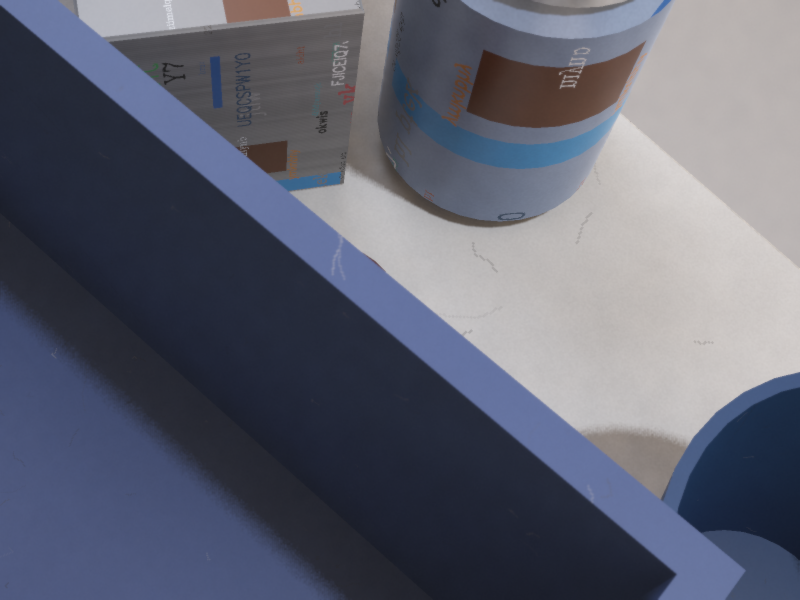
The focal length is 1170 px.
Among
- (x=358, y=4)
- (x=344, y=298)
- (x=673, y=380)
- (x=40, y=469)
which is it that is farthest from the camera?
(x=673, y=380)

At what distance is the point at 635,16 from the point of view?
0.817 feet

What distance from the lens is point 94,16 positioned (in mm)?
249

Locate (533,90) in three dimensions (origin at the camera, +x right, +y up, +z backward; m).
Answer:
(0.030, 0.047, -0.264)

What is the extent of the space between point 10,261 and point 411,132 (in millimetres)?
109

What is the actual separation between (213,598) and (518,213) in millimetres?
128

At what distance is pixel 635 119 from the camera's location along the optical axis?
1201mm

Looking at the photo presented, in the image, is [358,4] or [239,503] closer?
[358,4]

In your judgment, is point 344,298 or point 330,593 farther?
point 330,593

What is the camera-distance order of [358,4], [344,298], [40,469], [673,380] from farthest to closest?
[673,380] → [40,469] → [358,4] → [344,298]

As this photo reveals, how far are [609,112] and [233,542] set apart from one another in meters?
0.138

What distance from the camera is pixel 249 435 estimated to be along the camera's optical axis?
290mm

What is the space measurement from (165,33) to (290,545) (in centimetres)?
12.2

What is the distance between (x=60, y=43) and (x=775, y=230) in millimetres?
1061

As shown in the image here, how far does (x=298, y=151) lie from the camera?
305 mm

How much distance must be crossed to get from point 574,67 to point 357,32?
4.9 cm

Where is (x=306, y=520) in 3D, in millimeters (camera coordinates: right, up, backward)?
(-23, -53, -283)

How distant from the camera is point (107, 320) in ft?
0.982

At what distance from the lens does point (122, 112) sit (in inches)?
7.54

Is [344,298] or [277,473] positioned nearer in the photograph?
[344,298]

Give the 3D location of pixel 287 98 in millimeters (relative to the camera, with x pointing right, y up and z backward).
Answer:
(-27, 49, -282)

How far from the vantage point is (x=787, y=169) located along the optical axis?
119.5 cm

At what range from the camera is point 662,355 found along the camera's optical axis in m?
0.315
